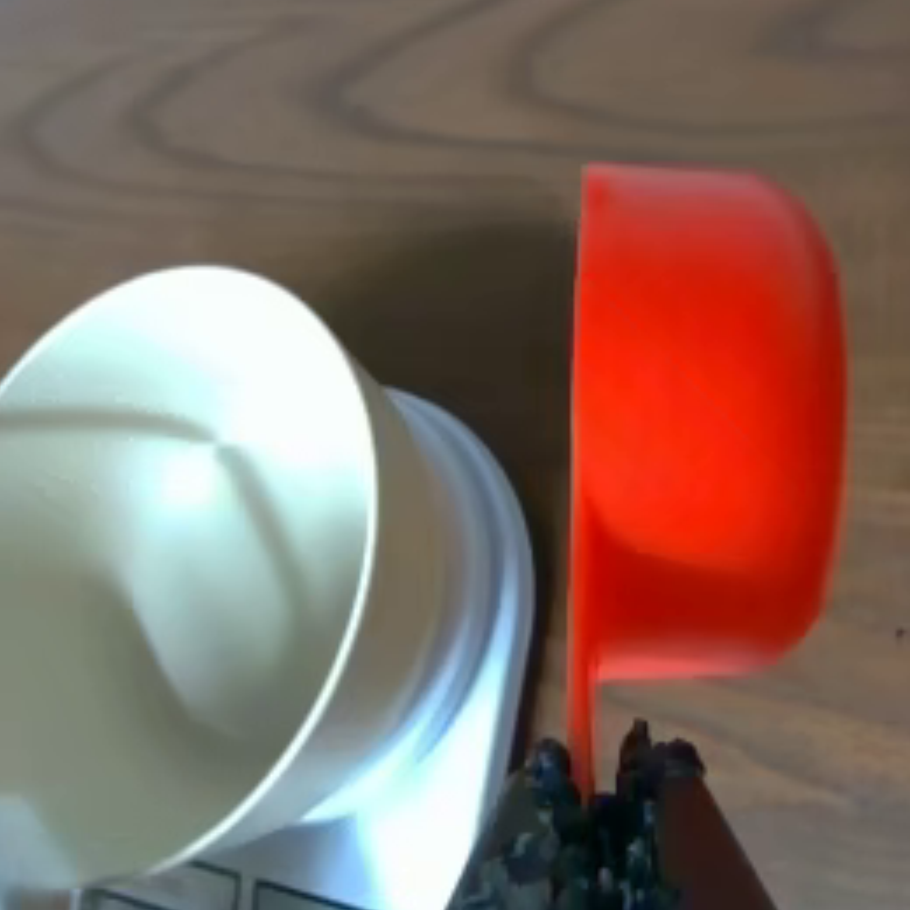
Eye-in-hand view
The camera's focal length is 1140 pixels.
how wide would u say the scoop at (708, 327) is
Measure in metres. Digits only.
0.023
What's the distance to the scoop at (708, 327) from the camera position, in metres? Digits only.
0.096
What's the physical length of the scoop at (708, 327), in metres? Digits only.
0.046
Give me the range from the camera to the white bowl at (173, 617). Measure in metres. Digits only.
0.372
